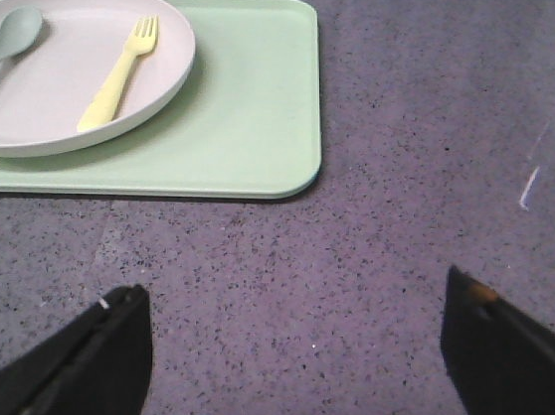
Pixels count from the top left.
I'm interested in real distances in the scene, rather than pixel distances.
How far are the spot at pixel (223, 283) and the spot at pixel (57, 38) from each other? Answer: ~31.4 centimetres
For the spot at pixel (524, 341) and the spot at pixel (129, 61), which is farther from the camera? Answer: the spot at pixel (129, 61)
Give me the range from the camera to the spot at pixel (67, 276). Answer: ~29.2 centimetres
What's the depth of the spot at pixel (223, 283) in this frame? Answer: ~28.7 centimetres
